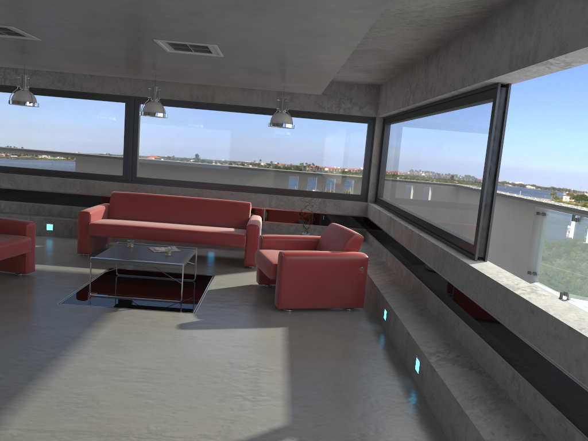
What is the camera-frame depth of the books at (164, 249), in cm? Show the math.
Edges: (149, 249), (179, 249)
Physical span across the line of sight ≈ 36.4 cm
Apparent span = 179 − 149 = 30 px
Focal length ≈ 510 px
Distance = focal length × physical span / apparent span = 510 × 36.4 / 30 = 618.8 cm
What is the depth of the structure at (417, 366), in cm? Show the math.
Edges: (418, 358), (416, 373)
Physical span across the line of sight ≈ 12.1 cm
Apparent span = √((418 − 416)² + (373 − 358)²) = 15 px
Distance = focal length × physical span / apparent span = 510 × 12.1 / 15 = 411.4 cm
